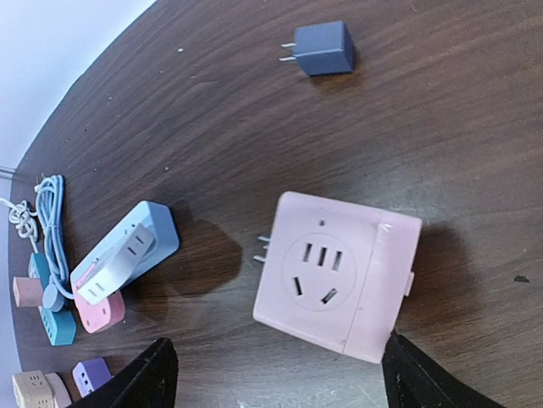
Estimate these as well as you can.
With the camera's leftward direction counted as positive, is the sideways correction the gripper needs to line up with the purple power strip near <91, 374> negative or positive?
Positive.
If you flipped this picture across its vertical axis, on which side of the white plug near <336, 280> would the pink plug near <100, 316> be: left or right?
Right.
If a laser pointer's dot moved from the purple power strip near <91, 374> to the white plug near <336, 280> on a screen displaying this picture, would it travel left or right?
Right.
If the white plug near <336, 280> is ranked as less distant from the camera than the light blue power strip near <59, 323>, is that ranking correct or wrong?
Correct.
